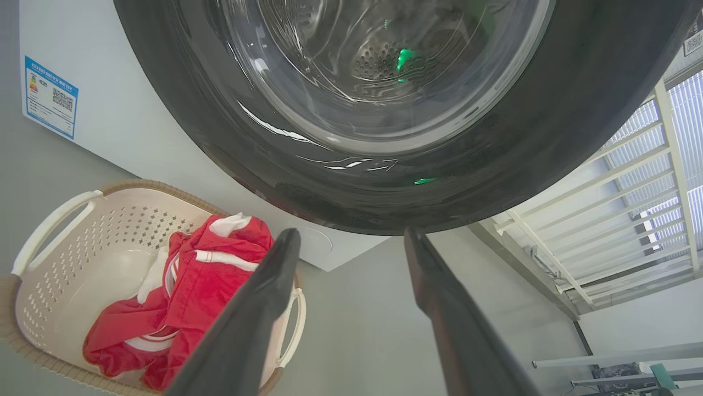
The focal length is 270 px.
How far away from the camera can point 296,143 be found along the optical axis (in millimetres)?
371

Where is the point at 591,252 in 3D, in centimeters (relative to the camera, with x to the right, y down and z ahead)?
(165.6, 41.6, 178.7)

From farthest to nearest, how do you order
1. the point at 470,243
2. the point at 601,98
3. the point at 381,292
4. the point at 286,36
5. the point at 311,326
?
the point at 470,243 → the point at 381,292 → the point at 311,326 → the point at 286,36 → the point at 601,98

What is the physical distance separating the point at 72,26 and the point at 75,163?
9.32 inches

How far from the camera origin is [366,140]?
0.38m

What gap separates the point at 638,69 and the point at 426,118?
0.672 ft

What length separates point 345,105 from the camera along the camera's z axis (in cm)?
37.6

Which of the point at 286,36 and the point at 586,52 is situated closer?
the point at 586,52

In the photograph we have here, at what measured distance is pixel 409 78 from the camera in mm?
351

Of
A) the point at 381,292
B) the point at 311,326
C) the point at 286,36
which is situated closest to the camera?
the point at 286,36

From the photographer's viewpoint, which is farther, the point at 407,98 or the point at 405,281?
the point at 405,281

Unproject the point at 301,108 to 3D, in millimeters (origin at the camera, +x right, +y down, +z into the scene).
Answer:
(-68, -116, 369)

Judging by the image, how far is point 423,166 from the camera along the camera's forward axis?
1.179 ft

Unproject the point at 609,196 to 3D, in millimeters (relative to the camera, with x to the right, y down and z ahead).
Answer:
(1503, 22, 1499)

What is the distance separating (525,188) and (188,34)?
39.6 cm

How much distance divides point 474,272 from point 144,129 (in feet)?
4.67

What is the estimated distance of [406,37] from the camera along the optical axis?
325 mm

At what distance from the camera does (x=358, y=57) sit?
0.35m

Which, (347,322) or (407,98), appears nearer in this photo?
(407,98)

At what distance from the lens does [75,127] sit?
0.40 m

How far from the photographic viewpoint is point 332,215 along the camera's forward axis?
0.38 metres

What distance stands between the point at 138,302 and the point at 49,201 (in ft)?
0.71

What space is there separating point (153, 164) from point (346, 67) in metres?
0.35
